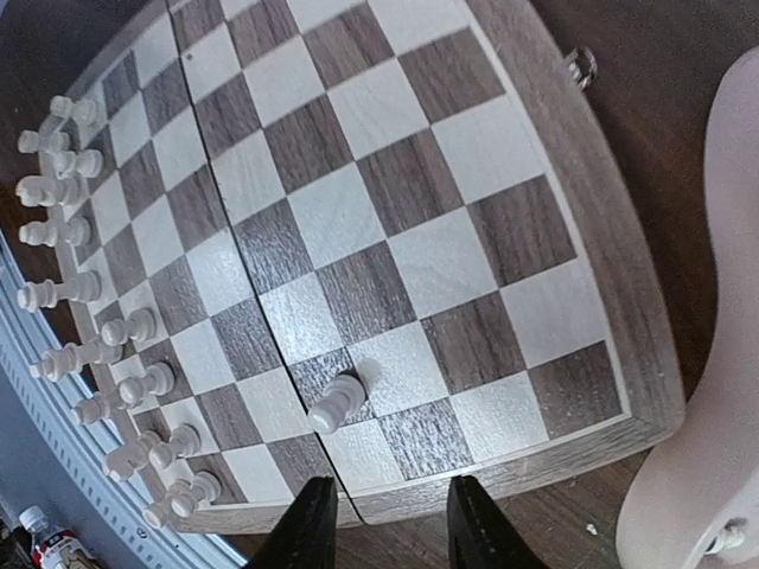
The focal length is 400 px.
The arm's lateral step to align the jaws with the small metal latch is 7 cm right.
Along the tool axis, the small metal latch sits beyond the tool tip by 9 cm.
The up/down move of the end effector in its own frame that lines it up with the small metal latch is 11 cm up.
